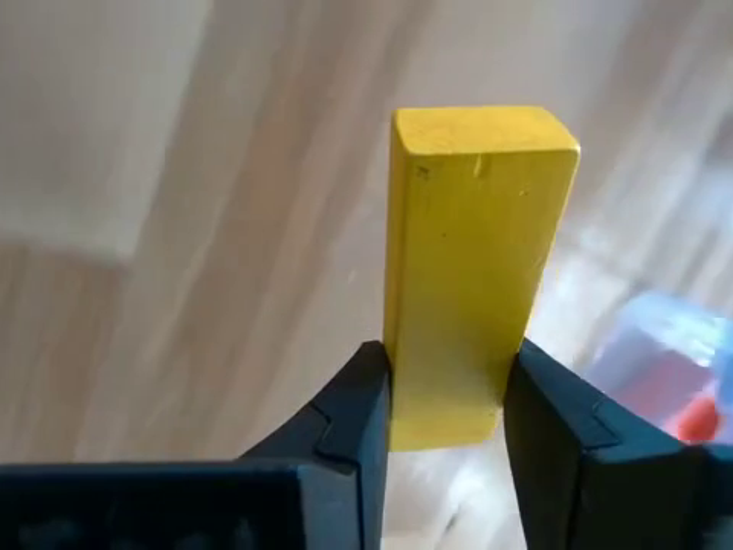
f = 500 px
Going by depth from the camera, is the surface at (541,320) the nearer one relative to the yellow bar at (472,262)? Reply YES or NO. NO.
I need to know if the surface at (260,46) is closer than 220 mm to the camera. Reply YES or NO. YES.
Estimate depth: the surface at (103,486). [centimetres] Estimated at 3.6 cm.
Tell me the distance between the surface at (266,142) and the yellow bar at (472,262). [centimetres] The distance is about 7.9 cm.
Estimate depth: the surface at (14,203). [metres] It's roughly 0.112 m from the lens.
